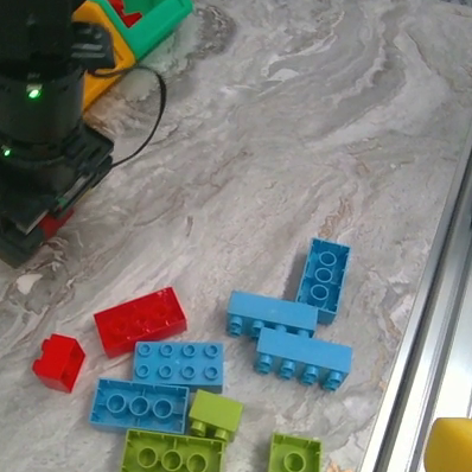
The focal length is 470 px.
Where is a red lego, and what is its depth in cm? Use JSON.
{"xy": [152, 317], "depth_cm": 35.1}
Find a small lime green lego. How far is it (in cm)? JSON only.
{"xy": [216, 414], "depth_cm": 29.8}
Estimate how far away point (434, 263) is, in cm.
38.9
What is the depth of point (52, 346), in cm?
33.0
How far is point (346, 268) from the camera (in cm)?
35.9
